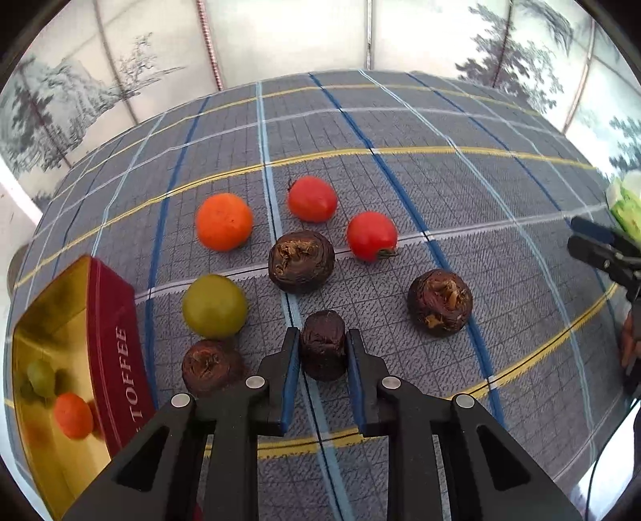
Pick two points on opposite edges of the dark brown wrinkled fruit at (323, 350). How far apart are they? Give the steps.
Actual size ~ 3.5 cm
Opposite edges: (322, 310), (324, 382)
Size in pixels = sqrt((324 - 322)**2 + (382 - 310)**2) = 72 px
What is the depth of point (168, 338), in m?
0.14
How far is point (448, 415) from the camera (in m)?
0.06
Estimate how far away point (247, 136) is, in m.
0.25
